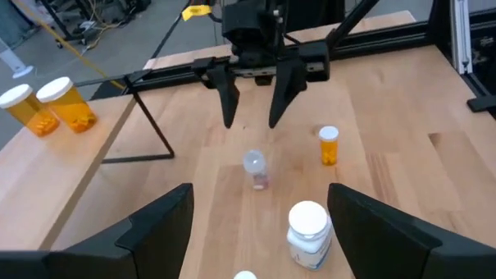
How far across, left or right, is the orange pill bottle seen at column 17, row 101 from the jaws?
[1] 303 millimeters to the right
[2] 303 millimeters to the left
2
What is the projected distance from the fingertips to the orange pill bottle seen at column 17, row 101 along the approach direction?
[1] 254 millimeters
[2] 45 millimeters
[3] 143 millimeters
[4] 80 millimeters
1
